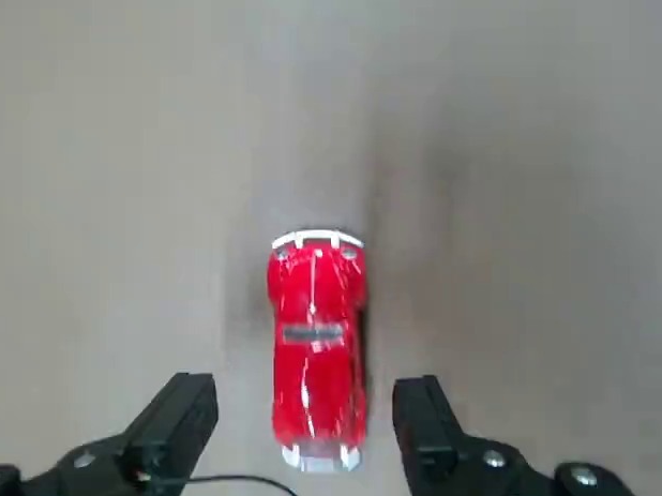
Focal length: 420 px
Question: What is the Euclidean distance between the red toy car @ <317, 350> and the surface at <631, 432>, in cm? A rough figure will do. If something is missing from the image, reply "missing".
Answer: 16 centimeters

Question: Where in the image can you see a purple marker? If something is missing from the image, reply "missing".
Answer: missing

